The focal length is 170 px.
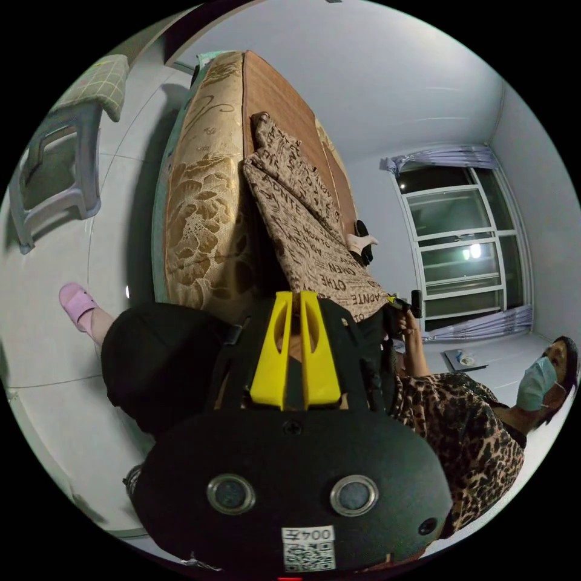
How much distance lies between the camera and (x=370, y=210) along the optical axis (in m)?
2.368

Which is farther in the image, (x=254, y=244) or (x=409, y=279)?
(x=409, y=279)

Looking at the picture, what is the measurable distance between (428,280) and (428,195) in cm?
138.5

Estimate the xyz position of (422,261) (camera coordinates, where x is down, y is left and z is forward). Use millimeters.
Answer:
(-533, -2053, 2171)

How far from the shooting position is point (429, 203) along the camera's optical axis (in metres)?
1.944

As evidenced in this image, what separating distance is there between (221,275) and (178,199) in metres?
0.202

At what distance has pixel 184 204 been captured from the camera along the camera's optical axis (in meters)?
0.274

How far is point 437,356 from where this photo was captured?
1993 mm

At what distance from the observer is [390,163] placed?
194.6cm

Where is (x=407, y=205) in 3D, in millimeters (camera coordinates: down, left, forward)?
(-1409, -1815, 2096)

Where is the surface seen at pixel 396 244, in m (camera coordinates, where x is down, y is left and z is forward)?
(-0.787, -1.613, 2.275)

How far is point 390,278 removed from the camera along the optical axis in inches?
93.62

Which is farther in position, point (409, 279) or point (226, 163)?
point (409, 279)

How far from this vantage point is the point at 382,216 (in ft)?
7.550

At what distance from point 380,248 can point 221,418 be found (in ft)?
9.292

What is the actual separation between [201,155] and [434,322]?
3186 mm

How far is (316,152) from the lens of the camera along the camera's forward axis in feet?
2.769

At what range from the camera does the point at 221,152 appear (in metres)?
0.280

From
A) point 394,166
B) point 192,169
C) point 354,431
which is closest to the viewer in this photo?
point 354,431

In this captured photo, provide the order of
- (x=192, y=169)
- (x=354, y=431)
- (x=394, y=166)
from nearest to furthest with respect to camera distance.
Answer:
1. (x=354, y=431)
2. (x=192, y=169)
3. (x=394, y=166)

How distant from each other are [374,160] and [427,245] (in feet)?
5.433

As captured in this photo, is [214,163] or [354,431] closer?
[354,431]

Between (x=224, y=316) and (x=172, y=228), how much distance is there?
0.703 feet
